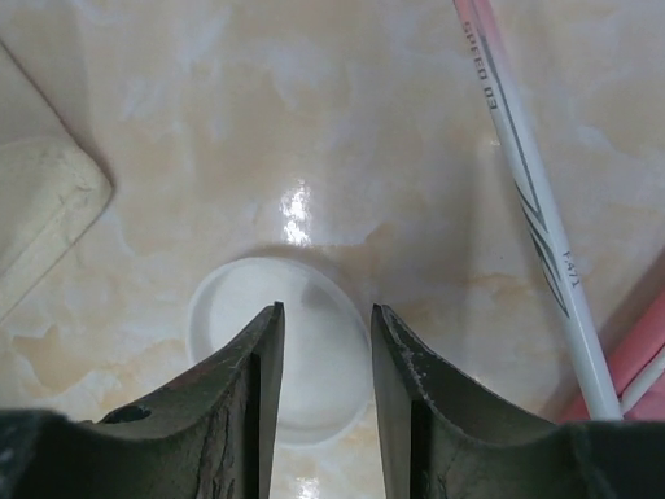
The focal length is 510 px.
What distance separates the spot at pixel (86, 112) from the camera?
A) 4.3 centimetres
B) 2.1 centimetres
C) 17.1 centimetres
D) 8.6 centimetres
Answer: C
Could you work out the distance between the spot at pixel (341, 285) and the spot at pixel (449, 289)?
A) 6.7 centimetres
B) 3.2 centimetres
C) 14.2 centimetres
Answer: B
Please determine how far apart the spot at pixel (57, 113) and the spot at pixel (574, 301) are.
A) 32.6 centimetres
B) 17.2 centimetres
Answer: B
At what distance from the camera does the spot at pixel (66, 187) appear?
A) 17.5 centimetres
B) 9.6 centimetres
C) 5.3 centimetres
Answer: A
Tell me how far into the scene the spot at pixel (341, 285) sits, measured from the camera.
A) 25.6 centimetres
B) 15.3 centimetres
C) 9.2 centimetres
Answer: B
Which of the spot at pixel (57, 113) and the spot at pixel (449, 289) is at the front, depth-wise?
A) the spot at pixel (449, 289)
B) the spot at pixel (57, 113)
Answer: A
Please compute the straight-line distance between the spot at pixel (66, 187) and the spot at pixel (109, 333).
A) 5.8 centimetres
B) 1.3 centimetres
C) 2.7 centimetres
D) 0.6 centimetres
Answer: A
